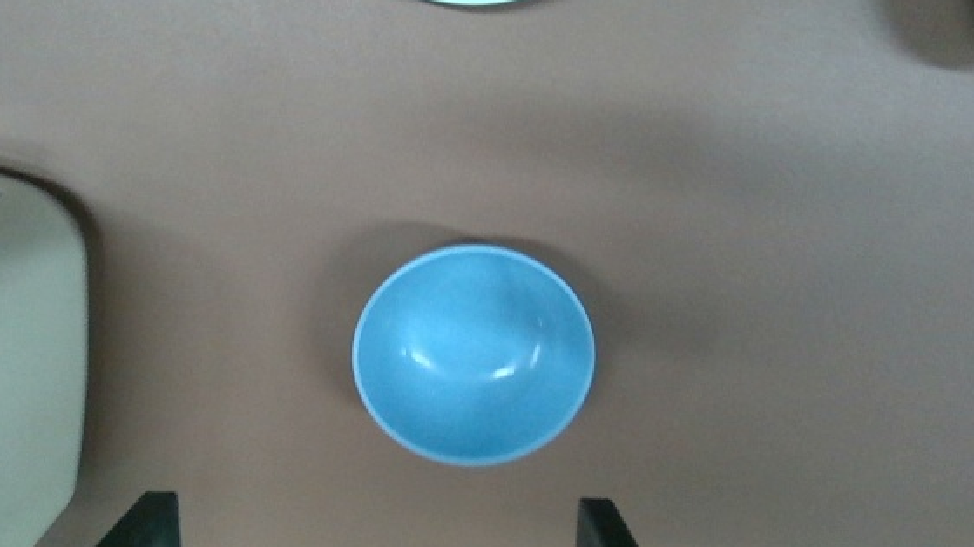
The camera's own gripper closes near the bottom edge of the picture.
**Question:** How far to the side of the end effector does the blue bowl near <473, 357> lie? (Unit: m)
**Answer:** Looks like 0.042 m right.

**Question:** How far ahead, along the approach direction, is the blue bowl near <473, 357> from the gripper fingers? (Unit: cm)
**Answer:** About 25.8 cm, forward only.

